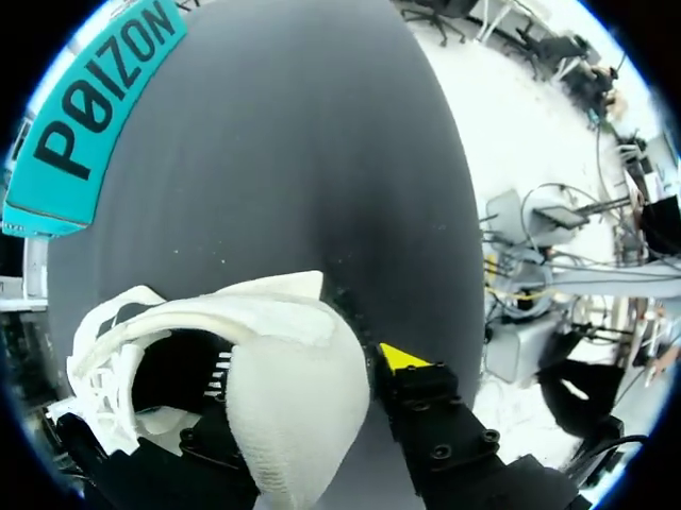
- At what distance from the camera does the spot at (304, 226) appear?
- 14.8 cm.
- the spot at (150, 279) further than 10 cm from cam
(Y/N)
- Y.
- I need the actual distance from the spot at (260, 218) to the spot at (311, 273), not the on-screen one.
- 5.3 cm.
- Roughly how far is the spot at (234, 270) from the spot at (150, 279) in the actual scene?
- 9.0 cm.
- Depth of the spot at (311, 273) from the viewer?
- 14.3 cm.
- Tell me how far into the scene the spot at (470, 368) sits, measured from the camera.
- 14.8 cm.
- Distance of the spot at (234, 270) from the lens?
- 14.4 cm.
